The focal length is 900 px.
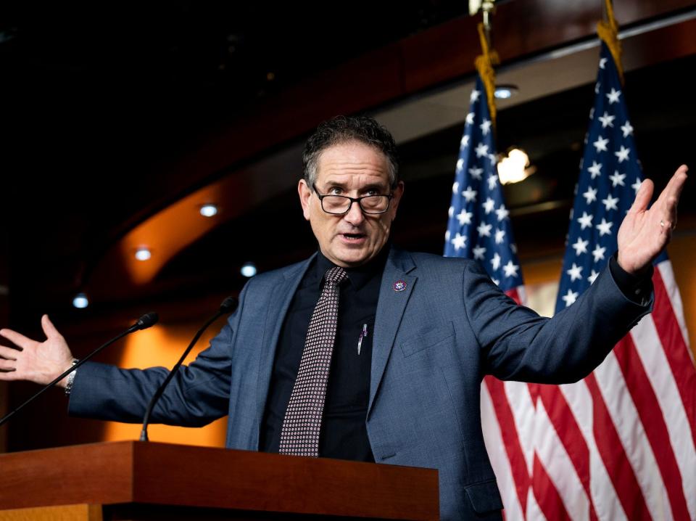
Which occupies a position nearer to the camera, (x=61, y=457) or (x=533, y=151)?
(x=61, y=457)

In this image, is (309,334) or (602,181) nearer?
(309,334)

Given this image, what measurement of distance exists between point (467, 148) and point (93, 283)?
4.70 metres

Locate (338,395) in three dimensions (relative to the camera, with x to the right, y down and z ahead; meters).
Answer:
(-0.02, 0.30, 2.01)

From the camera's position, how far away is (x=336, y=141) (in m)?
2.26

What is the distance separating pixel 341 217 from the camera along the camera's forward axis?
222 centimetres

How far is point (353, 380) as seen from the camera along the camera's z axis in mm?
2031

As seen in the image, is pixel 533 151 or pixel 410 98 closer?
pixel 410 98

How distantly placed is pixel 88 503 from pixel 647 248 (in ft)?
3.47

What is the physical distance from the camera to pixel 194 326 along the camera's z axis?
7.62m

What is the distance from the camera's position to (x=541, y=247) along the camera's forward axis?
5844 millimetres

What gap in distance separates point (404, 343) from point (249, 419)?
0.40 meters

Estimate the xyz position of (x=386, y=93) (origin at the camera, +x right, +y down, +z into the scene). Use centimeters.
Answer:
(18, -80, 434)

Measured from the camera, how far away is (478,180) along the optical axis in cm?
380

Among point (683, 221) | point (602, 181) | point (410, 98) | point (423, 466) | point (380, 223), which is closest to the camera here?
point (423, 466)

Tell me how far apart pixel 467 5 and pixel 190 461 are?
161 inches

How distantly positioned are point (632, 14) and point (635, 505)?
193 centimetres

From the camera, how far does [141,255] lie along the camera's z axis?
6.84 m

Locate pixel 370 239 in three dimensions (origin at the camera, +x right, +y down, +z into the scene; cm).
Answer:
(5, -5, 223)

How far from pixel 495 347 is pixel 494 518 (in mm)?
362

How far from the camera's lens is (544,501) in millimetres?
3400

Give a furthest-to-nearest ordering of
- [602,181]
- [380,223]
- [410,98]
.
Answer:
1. [410,98]
2. [602,181]
3. [380,223]

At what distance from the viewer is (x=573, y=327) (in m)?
1.80
